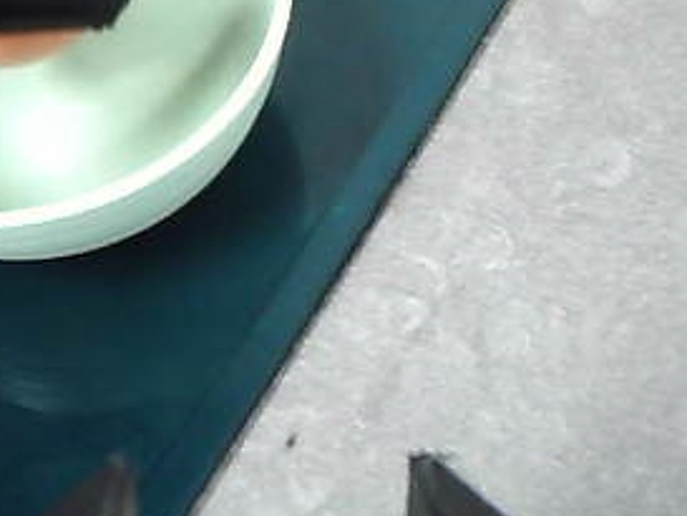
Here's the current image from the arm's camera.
Which lies at a shorter distance from the camera: the point at x=494, y=71 or the point at x=255, y=439? -> point at x=255, y=439
what depth is the point at x=197, y=242 at
Give it in cm. -> 30.4
From this vantage point, how far off is the point at x=76, y=3, in cm? -> 25.6
Tell me the distance between the camera and the point at x=240, y=202. Give it in cm. -> 31.0
Give me the depth of the point at x=418, y=278. Give it in cm. -> 30.2
What's the depth of the point at x=315, y=263 in this frame, in cm? -> 29.7
Checking: how far is the point at x=315, y=263 from the point at x=240, y=202, in cm? -> 2.9
